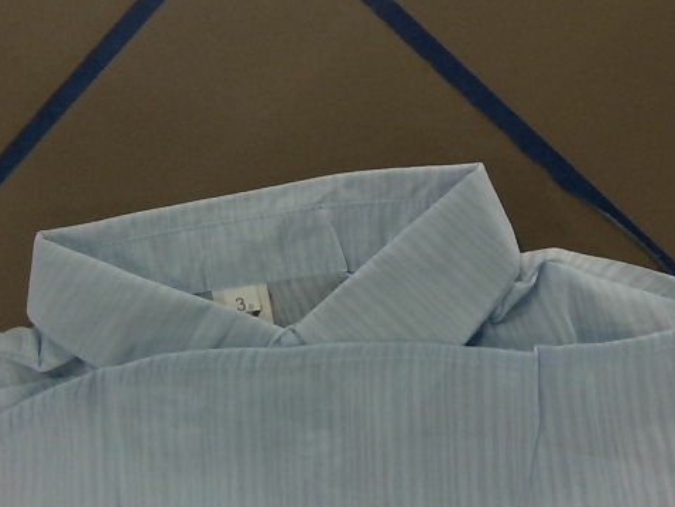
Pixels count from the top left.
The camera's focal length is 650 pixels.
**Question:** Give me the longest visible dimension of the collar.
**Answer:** 21.7 centimetres

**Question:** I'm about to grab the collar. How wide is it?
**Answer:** 6.9 centimetres

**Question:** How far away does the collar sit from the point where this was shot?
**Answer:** 27.7 centimetres

